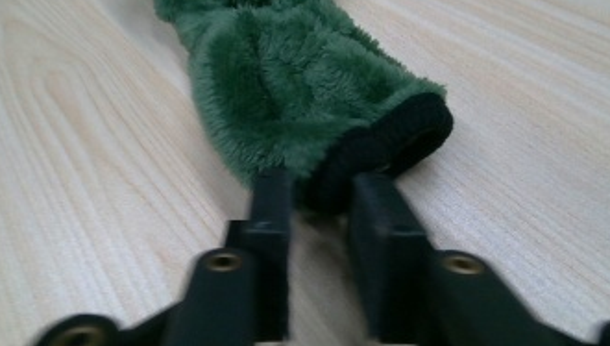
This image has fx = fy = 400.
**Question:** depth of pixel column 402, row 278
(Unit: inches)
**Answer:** Close to 2.9 in.

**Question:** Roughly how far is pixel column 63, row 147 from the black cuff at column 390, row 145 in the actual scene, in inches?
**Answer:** 4.8 in

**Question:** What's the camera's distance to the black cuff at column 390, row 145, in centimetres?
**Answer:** The camera is 9.8 cm from the black cuff at column 390, row 145.

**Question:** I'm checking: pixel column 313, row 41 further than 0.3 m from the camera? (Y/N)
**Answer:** N

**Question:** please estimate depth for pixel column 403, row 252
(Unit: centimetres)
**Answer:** It's roughly 7.1 cm from the lens.

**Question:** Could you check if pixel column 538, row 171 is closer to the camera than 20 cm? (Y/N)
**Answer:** Y

